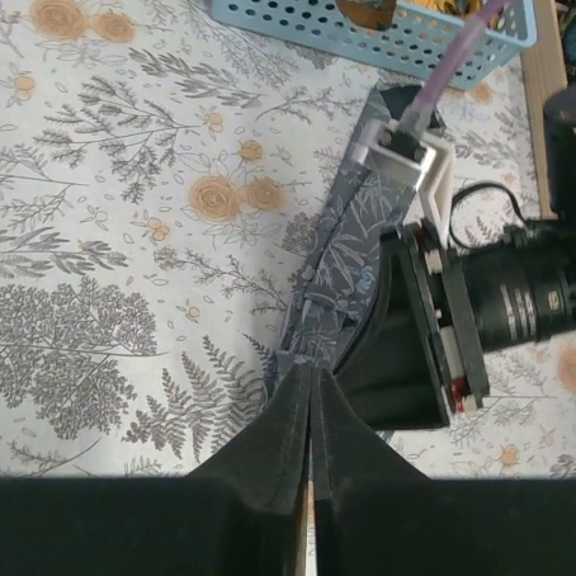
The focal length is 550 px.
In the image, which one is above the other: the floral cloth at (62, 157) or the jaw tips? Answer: the floral cloth at (62, 157)
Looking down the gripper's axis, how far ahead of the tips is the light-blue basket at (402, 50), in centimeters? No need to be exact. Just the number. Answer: 42
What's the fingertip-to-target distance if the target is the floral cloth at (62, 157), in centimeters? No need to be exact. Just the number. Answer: 33
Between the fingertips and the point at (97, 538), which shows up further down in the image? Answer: the point at (97, 538)
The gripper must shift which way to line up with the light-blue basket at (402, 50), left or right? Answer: right
